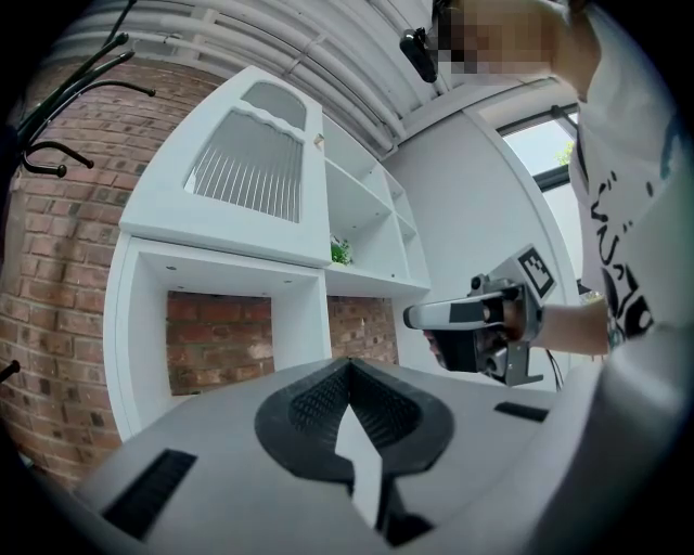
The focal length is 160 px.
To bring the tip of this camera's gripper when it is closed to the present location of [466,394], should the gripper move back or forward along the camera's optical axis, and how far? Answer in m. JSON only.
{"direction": "back", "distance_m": 0.061}

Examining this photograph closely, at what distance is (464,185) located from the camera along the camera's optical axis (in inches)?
38.00

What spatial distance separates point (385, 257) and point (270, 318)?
487 millimetres

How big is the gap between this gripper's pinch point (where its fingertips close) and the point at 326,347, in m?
0.166

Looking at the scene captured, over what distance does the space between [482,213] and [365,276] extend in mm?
1089

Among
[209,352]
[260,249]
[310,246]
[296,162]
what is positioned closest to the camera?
[260,249]

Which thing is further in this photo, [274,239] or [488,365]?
[274,239]

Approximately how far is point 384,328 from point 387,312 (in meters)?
0.112

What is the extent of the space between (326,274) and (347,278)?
0.064 m

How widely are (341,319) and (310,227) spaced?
515 millimetres

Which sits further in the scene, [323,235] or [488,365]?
[323,235]

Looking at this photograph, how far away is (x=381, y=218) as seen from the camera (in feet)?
2.257

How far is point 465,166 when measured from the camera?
0.956 m

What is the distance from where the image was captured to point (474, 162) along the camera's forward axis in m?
0.906

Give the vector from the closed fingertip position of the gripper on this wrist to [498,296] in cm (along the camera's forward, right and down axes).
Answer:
(2.2, 14.7, -3.3)

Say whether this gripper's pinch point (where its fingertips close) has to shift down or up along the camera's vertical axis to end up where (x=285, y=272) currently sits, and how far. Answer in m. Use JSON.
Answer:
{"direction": "up", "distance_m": 0.059}

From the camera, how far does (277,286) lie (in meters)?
0.317

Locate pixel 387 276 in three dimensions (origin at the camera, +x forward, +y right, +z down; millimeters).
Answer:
(469, 119, 1)

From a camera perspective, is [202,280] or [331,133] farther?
[331,133]

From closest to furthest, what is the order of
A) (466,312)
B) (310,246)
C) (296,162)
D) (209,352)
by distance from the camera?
1. (466,312)
2. (310,246)
3. (296,162)
4. (209,352)

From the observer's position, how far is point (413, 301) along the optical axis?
853mm

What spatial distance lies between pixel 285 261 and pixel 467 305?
0.798ft

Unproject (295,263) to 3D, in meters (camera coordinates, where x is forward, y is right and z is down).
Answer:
(0.257, -0.083, -0.020)

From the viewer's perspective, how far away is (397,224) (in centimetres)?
65.9

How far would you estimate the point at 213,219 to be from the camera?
0.161m

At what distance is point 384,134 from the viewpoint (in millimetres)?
1144

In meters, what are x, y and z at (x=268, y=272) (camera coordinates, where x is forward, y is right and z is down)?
(0.232, -0.118, -0.006)
